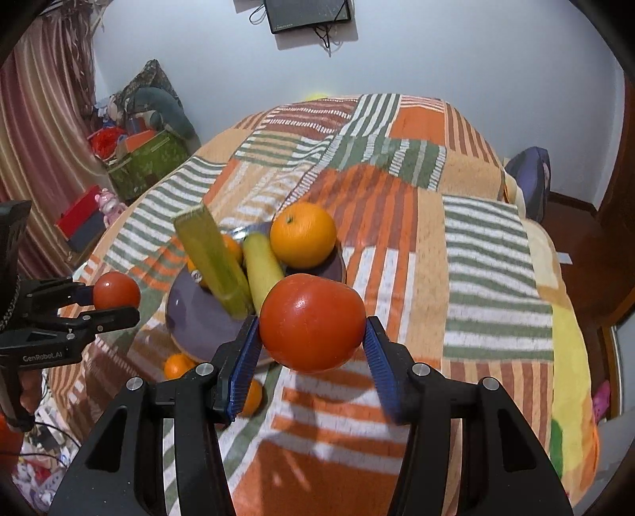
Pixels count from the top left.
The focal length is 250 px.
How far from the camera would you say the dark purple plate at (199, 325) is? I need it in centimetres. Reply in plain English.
In this image, the depth of the dark purple plate at (199, 325) is roughly 22.3cm.
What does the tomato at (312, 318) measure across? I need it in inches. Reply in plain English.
For the tomato at (312, 318), the width is 1.9in.
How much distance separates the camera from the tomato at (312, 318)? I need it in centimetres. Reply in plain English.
The range from the camera to the tomato at (312, 318) is 10.1cm.
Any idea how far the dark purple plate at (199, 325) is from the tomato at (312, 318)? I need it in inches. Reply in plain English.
Measured point to point, the dark purple plate at (199, 325) and the tomato at (312, 318) are 6.7in apart.
